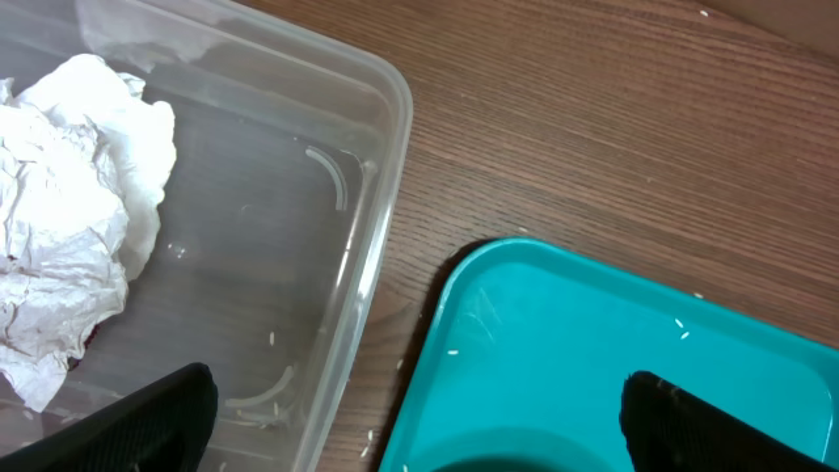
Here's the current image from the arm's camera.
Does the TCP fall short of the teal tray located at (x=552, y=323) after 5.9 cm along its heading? yes
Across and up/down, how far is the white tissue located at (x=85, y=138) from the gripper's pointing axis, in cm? The in-plane displacement from the gripper axis to the white tissue located at (x=85, y=138) amounts to 14.6 cm left and 3.0 cm up.
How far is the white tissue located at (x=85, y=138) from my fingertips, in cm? The white tissue located at (x=85, y=138) is located 18.7 cm from the end effector's fingertips.
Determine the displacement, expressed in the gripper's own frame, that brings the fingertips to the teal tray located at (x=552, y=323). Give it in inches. The TCP reaches the teal tray located at (x=552, y=323) after a tool-frame translation of 3.2 in right, 3.5 in down and 5.6 in forward.
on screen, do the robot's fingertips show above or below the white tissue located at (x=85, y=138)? In the camera image, the robot's fingertips are below the white tissue located at (x=85, y=138).
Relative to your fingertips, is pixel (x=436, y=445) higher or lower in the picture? In the picture, pixel (x=436, y=445) appears lower than the fingertips.
